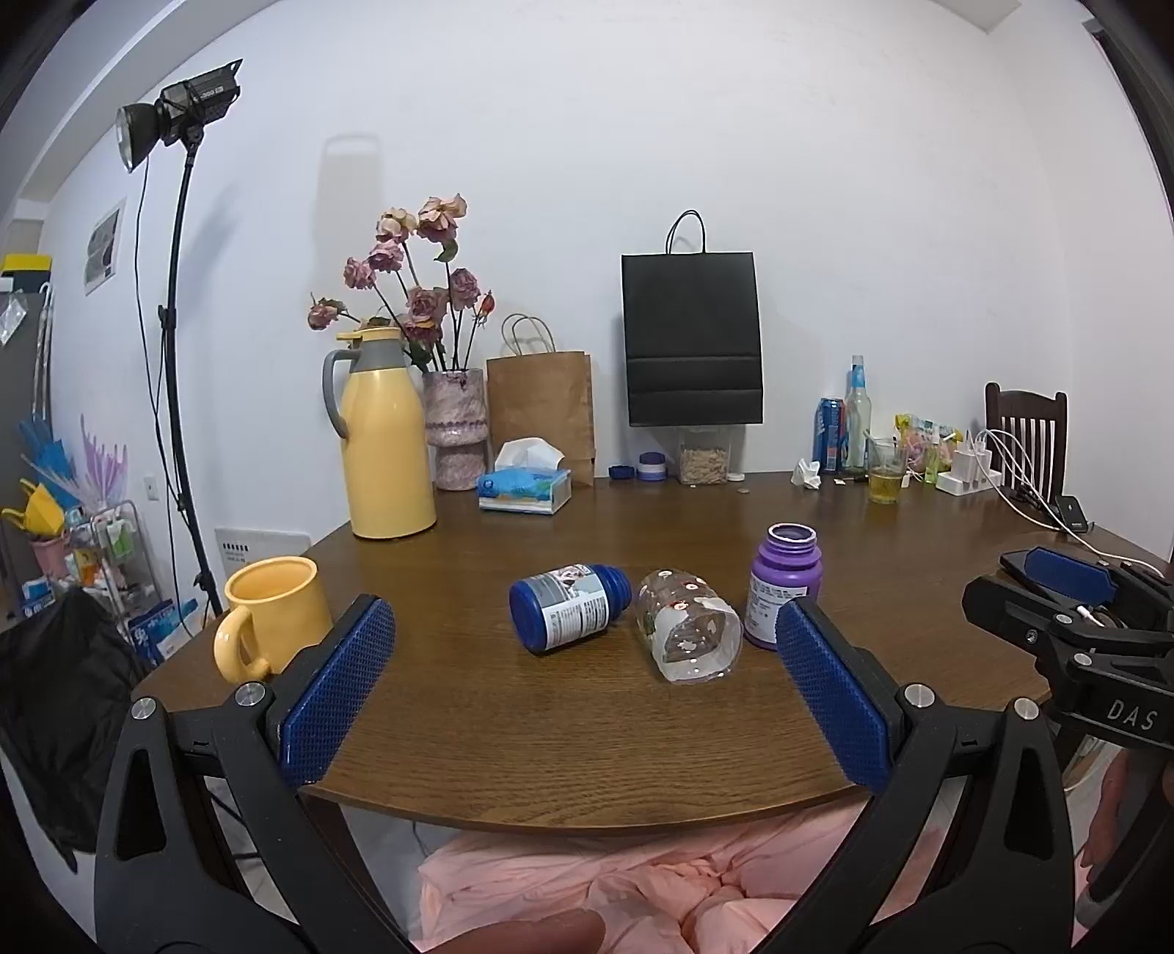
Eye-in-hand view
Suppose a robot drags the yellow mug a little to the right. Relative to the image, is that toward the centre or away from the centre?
Toward the centre.
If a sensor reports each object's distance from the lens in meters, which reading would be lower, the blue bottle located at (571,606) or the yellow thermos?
The blue bottle.
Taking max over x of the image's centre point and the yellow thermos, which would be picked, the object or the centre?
The centre.
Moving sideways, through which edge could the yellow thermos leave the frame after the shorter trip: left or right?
Left.
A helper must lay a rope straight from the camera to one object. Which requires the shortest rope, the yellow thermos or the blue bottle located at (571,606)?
The blue bottle.
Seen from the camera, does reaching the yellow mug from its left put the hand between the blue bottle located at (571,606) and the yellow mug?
No.
